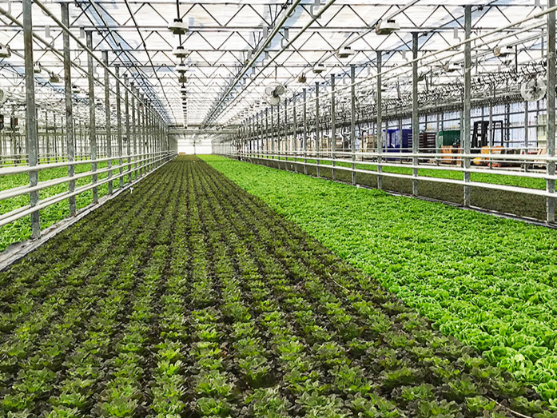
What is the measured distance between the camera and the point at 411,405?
3084 mm

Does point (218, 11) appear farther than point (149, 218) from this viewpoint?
Yes

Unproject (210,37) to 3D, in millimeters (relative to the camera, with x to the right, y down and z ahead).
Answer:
(-2359, -5995, 21926)

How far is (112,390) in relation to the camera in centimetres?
325

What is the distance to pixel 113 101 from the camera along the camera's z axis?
40756mm

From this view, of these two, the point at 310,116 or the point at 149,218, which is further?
the point at 310,116

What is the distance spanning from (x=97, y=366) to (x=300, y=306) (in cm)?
171

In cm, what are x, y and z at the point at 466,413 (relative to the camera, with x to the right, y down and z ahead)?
(90, 98, 297)

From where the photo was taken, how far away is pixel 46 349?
3872mm

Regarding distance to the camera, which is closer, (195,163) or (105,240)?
(105,240)

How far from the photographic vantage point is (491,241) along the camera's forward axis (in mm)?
7581

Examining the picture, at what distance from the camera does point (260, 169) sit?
32616 mm

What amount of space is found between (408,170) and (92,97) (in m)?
13.4

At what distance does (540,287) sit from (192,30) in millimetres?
16355

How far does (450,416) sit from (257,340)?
1512 millimetres

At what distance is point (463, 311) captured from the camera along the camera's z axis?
4574 mm

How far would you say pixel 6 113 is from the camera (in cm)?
4234

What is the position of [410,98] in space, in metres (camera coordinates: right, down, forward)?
(7.32, -6.12, 34.44)

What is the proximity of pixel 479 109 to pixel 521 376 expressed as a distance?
38320 mm

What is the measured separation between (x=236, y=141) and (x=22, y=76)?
42.7 metres

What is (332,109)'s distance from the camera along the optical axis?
71.1 ft

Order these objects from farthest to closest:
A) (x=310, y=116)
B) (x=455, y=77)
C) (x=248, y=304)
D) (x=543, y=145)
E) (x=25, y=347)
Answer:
(x=310, y=116), (x=455, y=77), (x=543, y=145), (x=248, y=304), (x=25, y=347)

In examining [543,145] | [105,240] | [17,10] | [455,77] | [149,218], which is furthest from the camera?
[455,77]
